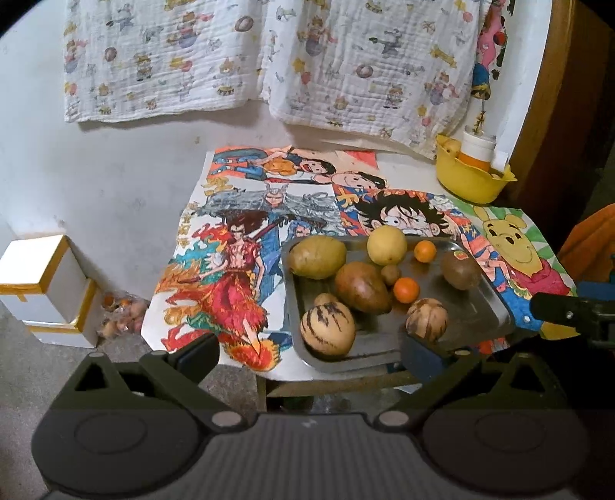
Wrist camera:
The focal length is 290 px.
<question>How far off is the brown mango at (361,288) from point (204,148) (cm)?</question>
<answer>52.5 centimetres</answer>
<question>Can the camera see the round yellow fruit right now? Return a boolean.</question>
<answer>true</answer>
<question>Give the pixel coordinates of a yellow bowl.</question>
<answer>(471,179)</answer>
